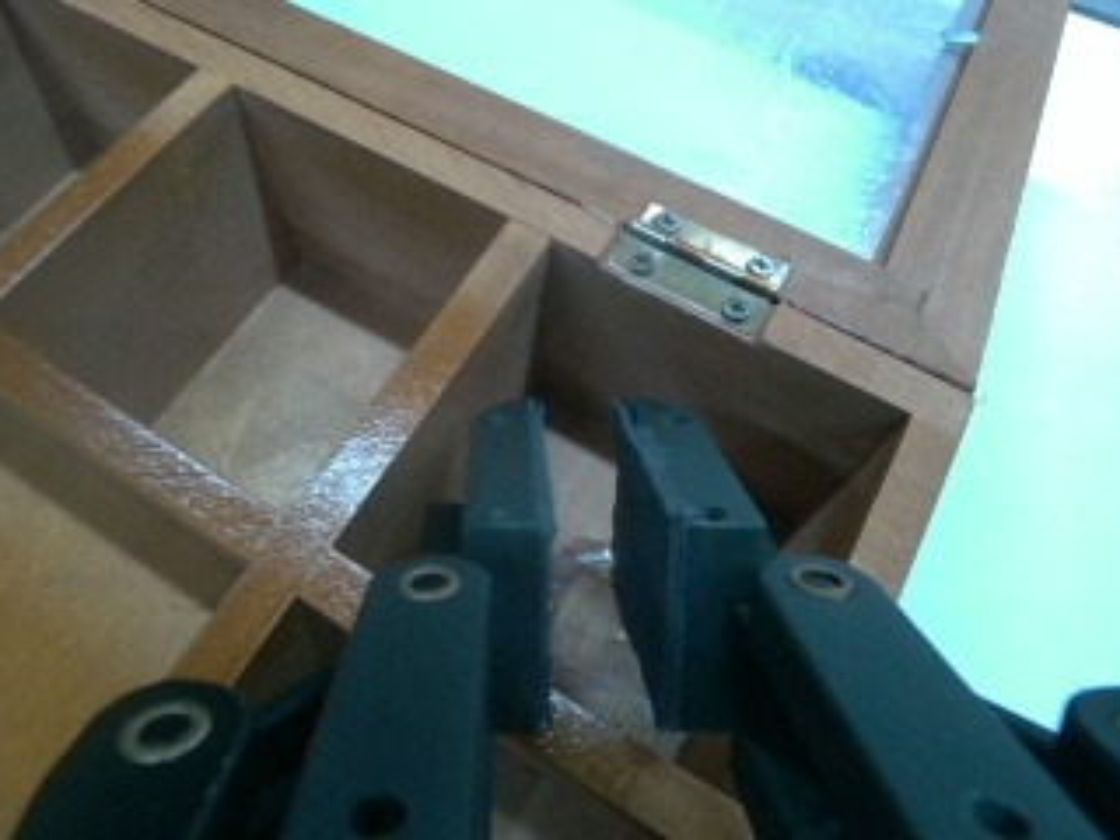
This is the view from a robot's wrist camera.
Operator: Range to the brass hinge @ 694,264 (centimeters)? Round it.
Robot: 11 centimeters
